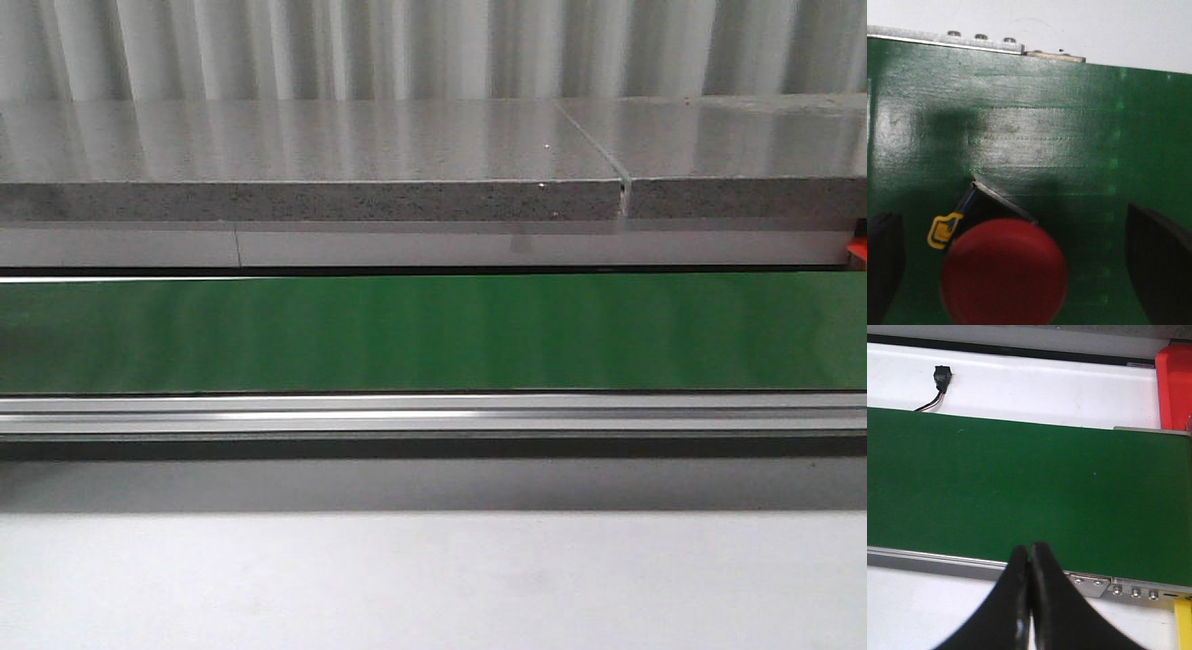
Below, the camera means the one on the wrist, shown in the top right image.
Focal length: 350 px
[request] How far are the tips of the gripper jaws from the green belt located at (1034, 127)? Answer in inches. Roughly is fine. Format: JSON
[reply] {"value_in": 3}
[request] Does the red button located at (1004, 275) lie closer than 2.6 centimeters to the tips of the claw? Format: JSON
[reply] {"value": true}
